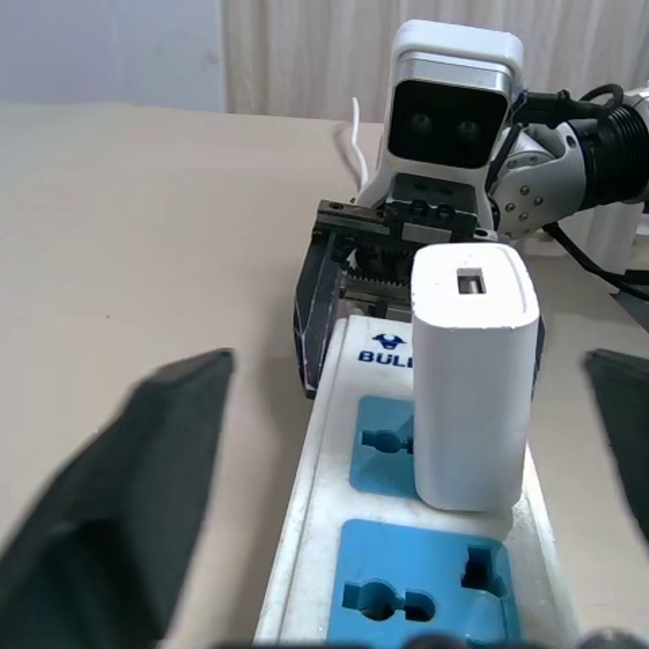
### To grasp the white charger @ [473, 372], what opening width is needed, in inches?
0.9 in.

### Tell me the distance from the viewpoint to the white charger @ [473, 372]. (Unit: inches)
3.9 in.

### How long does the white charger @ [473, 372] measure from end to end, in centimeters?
6.0 cm.

